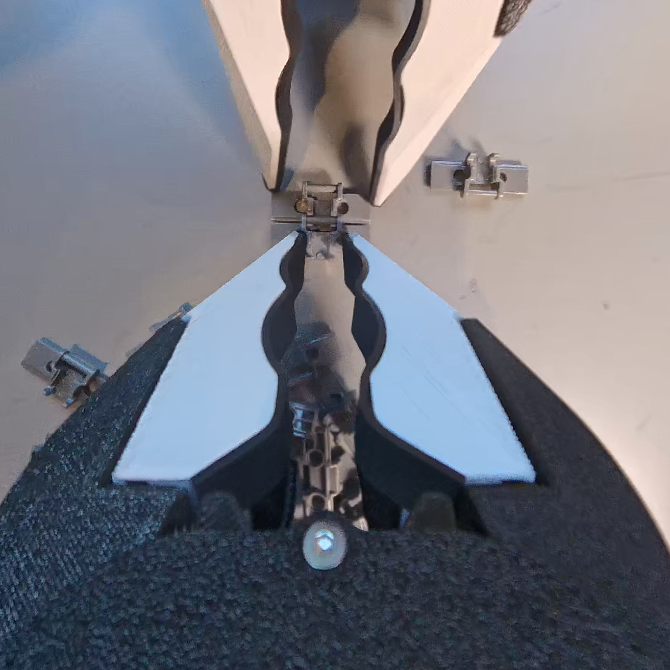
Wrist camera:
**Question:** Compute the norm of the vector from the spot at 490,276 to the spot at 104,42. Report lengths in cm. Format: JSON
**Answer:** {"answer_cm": 17.4}

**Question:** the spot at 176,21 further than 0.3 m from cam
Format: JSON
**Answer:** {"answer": false}

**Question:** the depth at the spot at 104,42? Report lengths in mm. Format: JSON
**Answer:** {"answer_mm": 141}

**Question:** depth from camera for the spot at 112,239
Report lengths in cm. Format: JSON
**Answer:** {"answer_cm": 15.2}

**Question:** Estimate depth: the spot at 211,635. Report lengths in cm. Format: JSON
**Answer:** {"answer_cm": 4.9}

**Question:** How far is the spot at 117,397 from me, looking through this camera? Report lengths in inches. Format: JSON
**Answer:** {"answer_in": 3.0}

